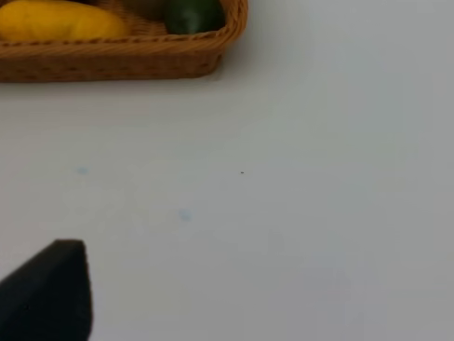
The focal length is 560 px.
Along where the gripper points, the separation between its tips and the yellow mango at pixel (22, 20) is 38.5 centimetres.
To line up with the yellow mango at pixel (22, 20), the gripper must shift left.
